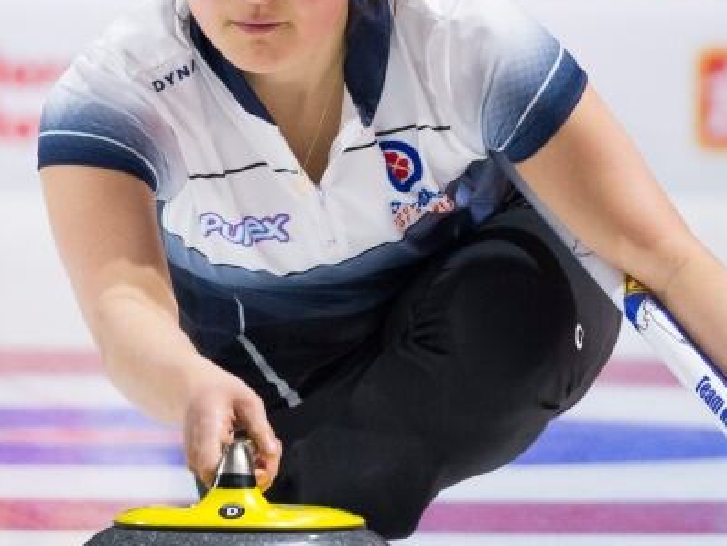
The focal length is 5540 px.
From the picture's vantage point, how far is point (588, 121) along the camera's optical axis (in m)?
5.85

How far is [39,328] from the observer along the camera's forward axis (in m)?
13.0

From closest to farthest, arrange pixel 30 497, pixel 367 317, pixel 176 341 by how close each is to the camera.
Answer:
pixel 176 341, pixel 367 317, pixel 30 497

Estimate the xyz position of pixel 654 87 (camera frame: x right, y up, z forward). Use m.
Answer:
(1.08, 0.69, 20.64)

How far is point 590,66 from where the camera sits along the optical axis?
801 inches

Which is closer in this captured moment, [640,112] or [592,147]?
[592,147]

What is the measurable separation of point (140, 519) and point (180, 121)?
93cm

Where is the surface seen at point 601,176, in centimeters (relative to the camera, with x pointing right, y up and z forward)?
(25, 10, 584)

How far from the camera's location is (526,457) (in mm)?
9015

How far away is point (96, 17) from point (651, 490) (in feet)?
41.3

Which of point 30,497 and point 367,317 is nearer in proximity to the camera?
point 367,317

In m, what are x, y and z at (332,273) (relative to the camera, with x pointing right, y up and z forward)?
(-0.04, 0.00, 6.39)

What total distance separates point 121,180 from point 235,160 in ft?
1.14

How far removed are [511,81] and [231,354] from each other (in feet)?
2.93

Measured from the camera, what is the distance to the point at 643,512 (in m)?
7.72

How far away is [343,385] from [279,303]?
0.13 m

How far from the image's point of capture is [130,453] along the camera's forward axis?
350 inches

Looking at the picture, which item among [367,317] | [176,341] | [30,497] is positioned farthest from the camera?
[30,497]

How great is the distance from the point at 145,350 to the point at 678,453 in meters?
3.80

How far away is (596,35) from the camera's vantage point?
2059cm

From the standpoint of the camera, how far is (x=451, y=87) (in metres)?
5.93

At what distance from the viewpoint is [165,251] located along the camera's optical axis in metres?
6.29
